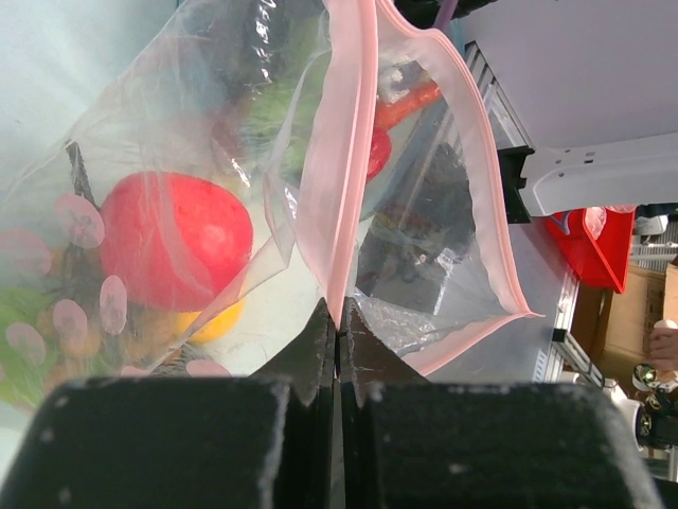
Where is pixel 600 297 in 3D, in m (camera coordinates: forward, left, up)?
(1.237, -0.780, -0.145)

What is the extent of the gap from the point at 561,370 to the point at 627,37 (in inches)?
24.72

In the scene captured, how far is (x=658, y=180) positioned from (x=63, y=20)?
50.5 centimetres

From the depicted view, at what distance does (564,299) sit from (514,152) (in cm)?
54.0

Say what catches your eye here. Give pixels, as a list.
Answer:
- pink zipper (350, 159)

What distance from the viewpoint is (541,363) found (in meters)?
0.808

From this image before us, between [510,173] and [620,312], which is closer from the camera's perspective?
[510,173]

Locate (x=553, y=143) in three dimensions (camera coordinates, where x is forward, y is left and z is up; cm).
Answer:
(80.0, -41.1, 20.5)

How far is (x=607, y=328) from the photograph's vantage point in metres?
1.132

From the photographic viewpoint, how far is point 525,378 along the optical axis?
76.3 cm

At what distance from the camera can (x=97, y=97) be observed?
0.307m

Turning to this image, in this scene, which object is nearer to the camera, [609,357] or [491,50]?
[491,50]

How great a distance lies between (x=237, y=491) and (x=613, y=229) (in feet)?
3.733

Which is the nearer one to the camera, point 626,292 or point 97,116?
point 97,116

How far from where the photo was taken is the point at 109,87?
31.1 centimetres

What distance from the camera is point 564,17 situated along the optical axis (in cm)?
60.3

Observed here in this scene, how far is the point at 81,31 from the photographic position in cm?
30.2

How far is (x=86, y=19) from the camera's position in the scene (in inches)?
11.99
